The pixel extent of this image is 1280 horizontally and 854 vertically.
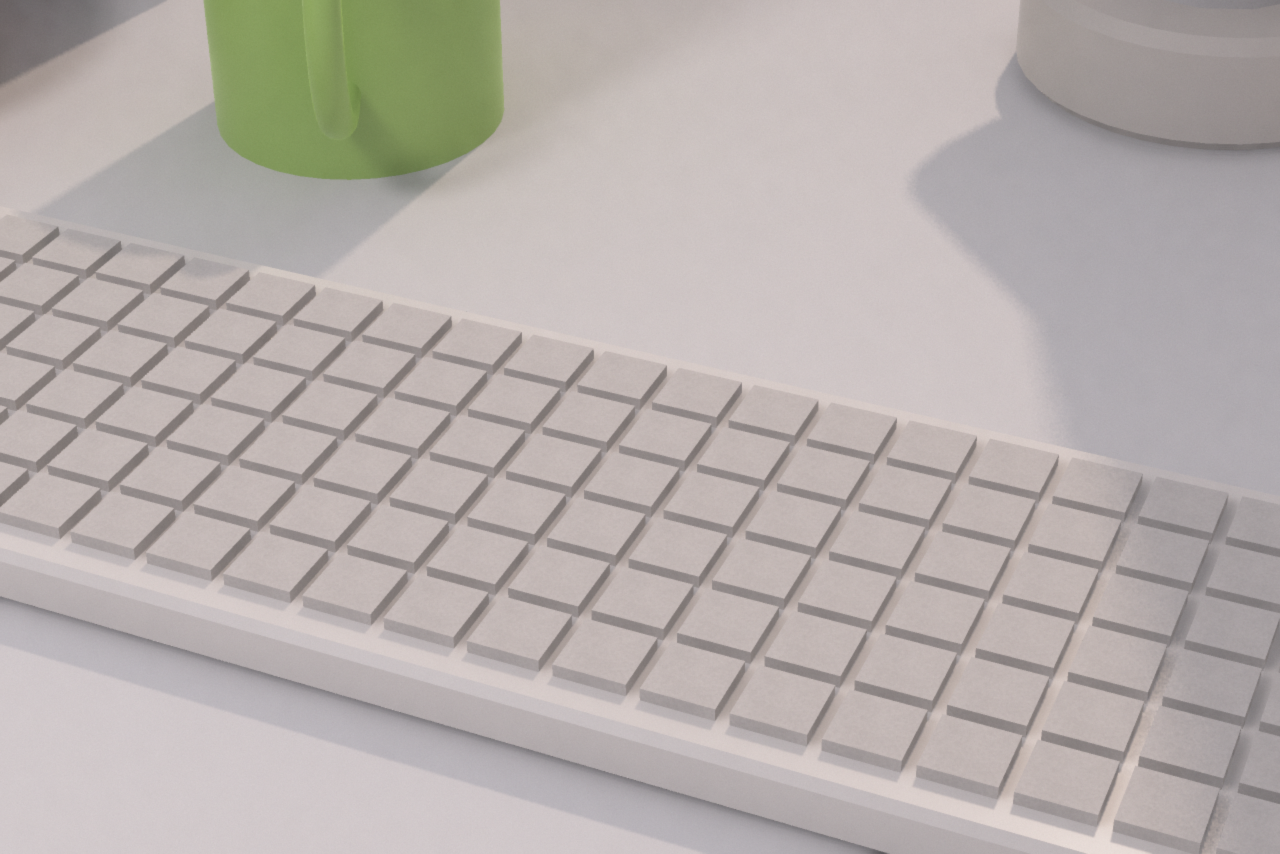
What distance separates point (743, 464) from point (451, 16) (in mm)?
196

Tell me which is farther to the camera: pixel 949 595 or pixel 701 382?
pixel 701 382

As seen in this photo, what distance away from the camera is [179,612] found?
516 mm

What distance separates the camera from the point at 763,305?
0.641 meters

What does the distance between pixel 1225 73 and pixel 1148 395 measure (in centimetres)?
13.3

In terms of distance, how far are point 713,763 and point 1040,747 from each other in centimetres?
6.2

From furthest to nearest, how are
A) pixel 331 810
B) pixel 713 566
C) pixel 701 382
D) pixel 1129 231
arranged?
pixel 1129 231 → pixel 701 382 → pixel 713 566 → pixel 331 810

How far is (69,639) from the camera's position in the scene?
1.733 feet

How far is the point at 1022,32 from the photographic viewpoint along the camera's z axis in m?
0.742

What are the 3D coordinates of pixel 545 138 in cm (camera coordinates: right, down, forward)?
(-2.7, -8.4, 71.9)

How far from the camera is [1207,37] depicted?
0.692m

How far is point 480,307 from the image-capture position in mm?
640

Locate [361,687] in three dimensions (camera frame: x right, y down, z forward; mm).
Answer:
(-57, 53, 506)

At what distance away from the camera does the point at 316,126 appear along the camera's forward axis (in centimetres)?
69.0

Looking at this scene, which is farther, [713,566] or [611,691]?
[713,566]

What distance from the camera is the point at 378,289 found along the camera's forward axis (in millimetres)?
648

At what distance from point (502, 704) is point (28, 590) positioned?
11.3 cm

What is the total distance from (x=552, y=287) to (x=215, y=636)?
168 millimetres

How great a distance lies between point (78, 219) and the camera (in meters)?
0.680

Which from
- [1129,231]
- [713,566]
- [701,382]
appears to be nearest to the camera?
[713,566]

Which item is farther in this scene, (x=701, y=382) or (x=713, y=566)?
(x=701, y=382)

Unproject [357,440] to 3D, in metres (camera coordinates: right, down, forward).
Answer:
(-0.064, 0.003, 0.563)

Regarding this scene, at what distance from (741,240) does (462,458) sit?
0.475ft
